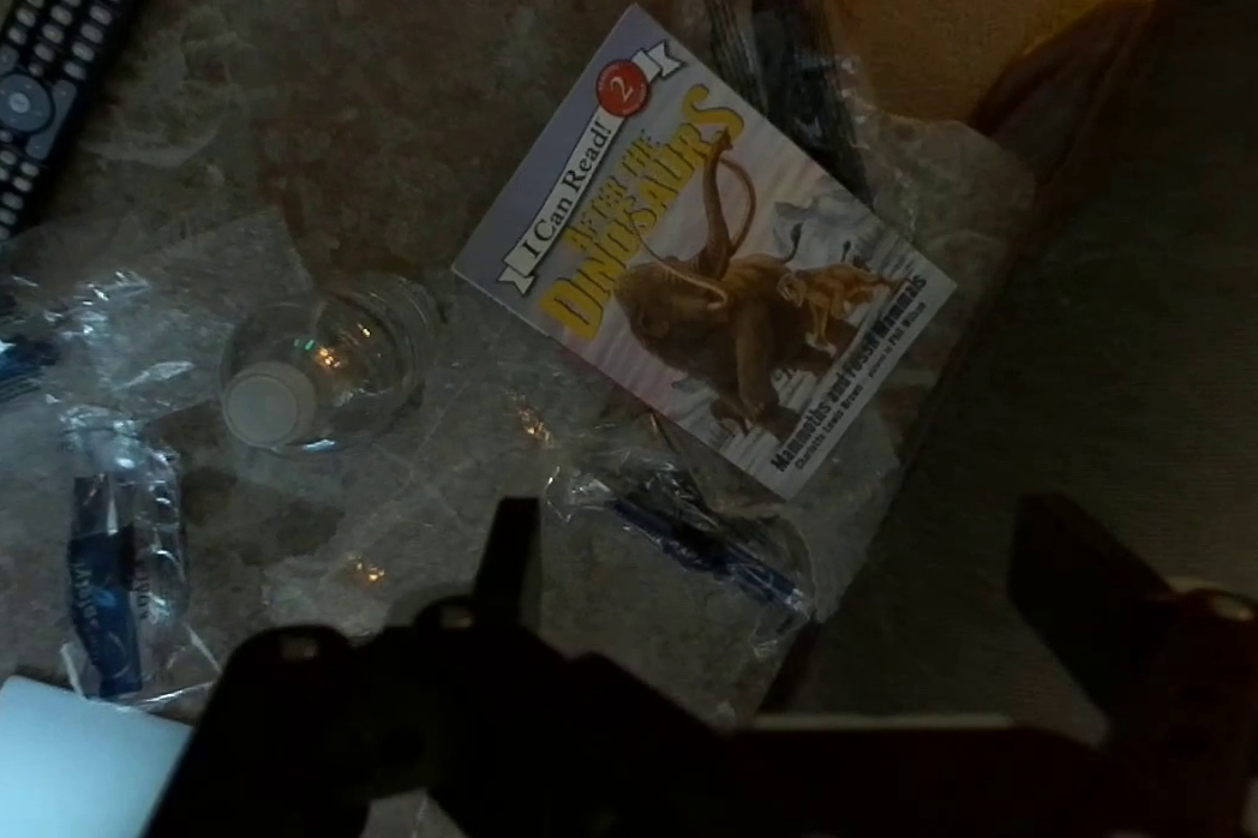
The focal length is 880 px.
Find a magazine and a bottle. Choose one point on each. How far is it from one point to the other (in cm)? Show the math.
Magazine: pixel (677, 247), depth ≈ 45.0 cm
Bottle: pixel (330, 349), depth ≈ 32.6 cm
Difference across the image ≈ 15.0 cm
Depth difference = 45.0 − 32.6 = 12.4 cm
Distance = √(difference across the image² + depth difference²) = √(15.0² + 12.4²) = 19.5 cm
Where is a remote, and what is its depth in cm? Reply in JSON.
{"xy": [64, 25], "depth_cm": 41.2}
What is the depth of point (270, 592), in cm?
50.6
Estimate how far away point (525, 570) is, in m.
0.131
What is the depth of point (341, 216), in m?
0.462
